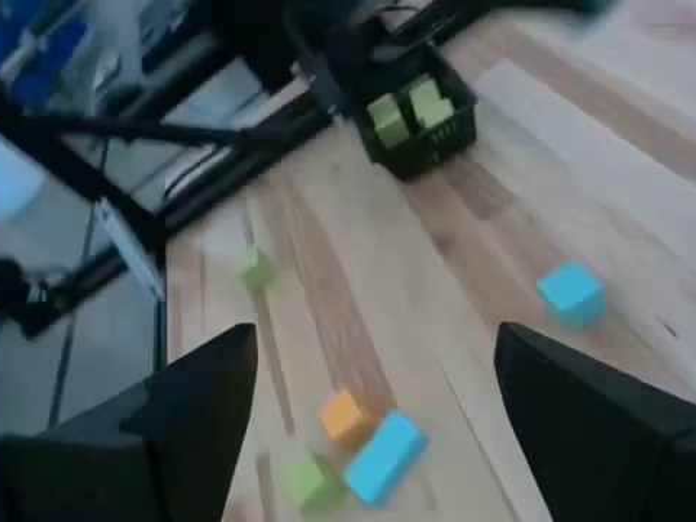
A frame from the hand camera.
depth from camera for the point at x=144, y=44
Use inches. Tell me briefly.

The camera is 41.4 in from the point at x=144, y=44.

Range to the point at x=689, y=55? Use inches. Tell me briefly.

Close to 15.8 in.

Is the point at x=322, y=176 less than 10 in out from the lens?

No.

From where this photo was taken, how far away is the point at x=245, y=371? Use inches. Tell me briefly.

Depth: 3.7 in.

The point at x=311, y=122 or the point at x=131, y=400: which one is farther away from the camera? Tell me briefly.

The point at x=311, y=122.

